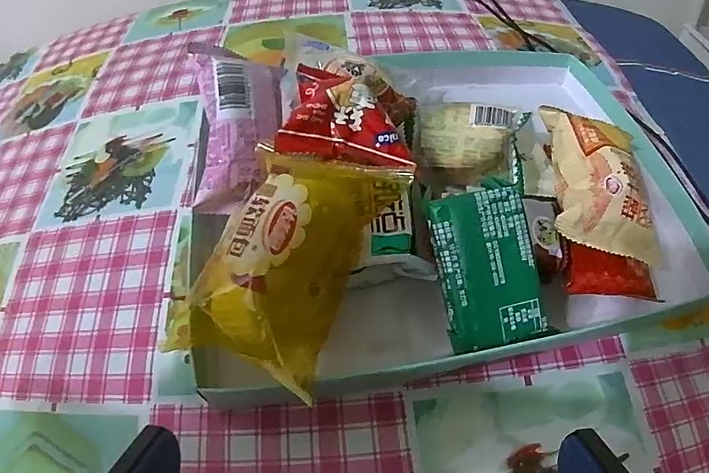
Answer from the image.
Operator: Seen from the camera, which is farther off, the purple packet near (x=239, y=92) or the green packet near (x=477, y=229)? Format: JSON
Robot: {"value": "purple packet"}
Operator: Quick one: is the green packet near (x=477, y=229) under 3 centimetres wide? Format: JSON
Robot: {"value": false}
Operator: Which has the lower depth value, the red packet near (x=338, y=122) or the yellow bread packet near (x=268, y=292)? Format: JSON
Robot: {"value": "yellow bread packet"}
